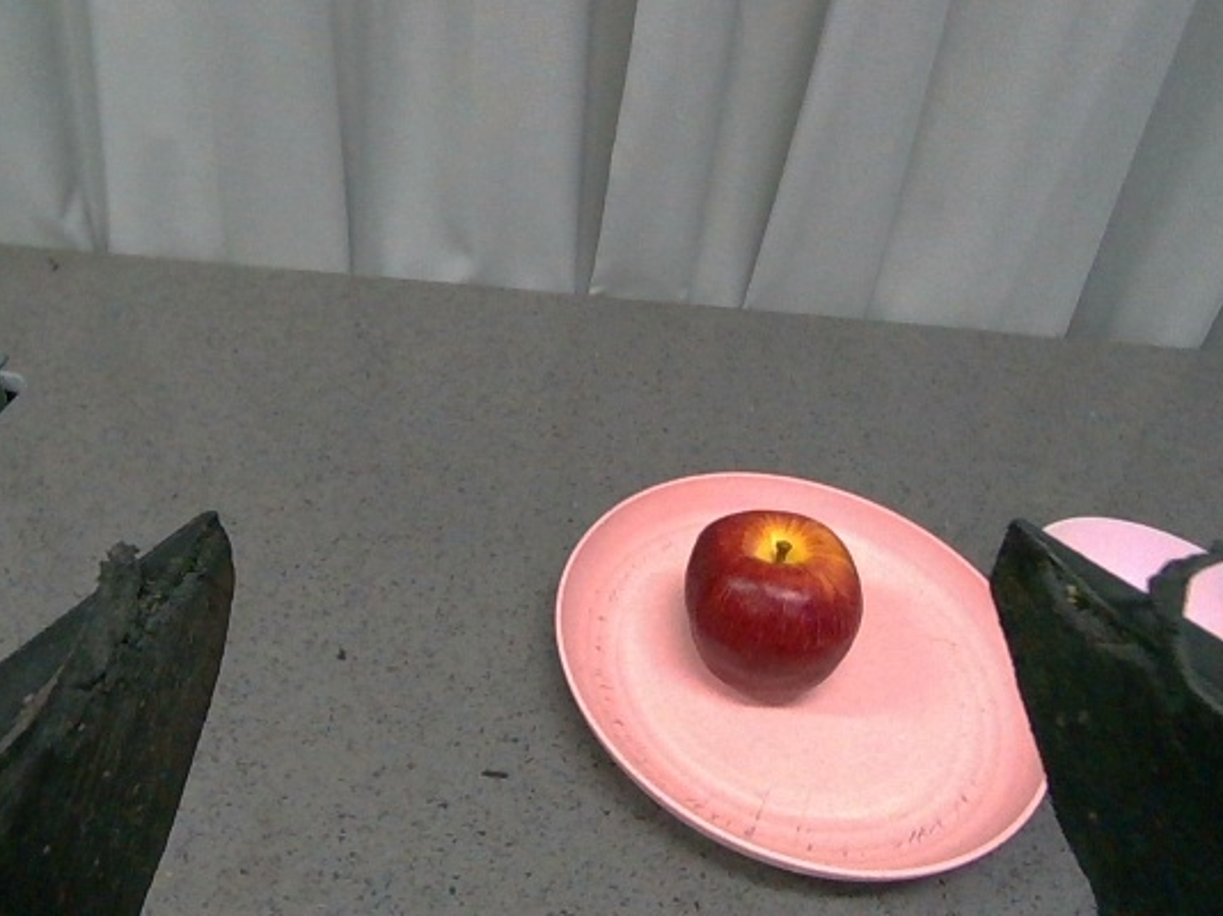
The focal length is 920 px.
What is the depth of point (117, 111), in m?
0.706
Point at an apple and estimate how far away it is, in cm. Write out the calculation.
Location: (775, 594)
Edge pixels: (774, 511), (774, 701)
Size in pixels = 701 - 511 = 190 px
Actual size ≈ 8.3 cm
Distance from the camera = focal length * actual size / size in pixels = 920 * 8.3 / 190 = 40.2 cm
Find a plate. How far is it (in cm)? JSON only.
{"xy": [901, 768], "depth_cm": 39.6}
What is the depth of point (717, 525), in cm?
42.0
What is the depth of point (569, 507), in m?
0.534
